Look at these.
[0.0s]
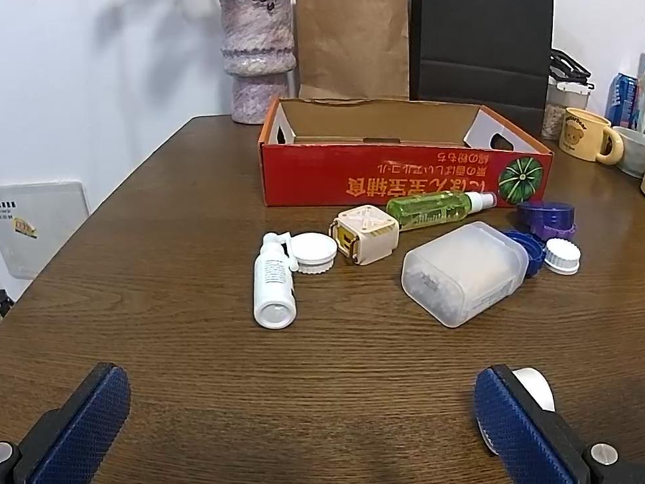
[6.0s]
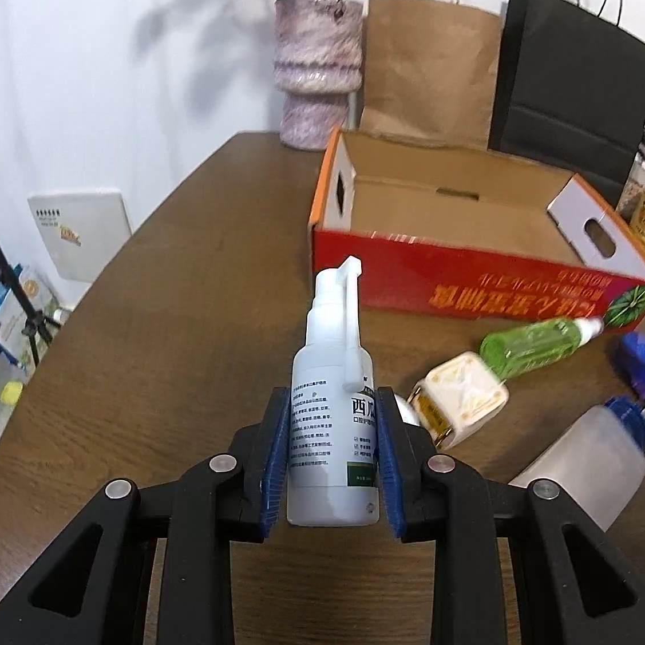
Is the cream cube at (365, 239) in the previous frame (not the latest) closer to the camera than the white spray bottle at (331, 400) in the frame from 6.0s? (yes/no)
No.

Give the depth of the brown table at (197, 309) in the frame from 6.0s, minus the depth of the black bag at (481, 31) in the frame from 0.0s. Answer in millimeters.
-325 mm.

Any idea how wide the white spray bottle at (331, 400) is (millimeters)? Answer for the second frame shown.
26 mm.

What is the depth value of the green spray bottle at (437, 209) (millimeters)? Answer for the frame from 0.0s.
376 mm.

